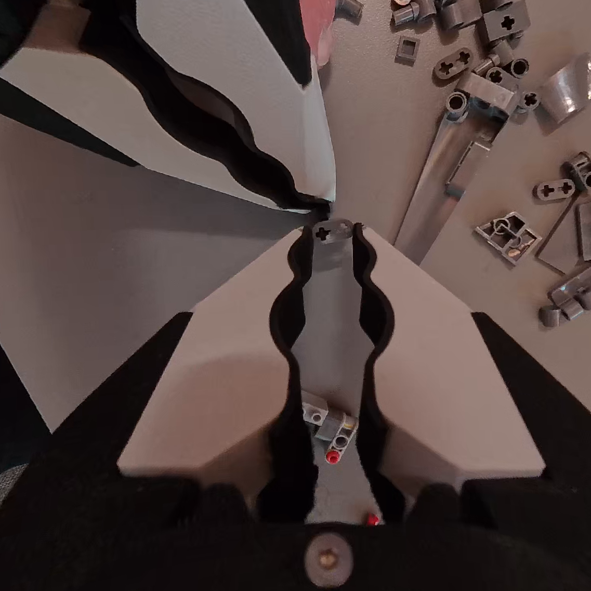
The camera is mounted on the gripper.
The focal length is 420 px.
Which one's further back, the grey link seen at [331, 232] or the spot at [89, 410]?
grey link seen at [331, 232]
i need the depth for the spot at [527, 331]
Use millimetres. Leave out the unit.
179
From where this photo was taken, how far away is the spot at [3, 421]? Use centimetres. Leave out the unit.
40.6
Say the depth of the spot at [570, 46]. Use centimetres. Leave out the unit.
14.7
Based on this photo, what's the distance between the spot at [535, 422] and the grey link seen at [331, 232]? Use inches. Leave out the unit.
4.4
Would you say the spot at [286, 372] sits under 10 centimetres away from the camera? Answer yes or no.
yes
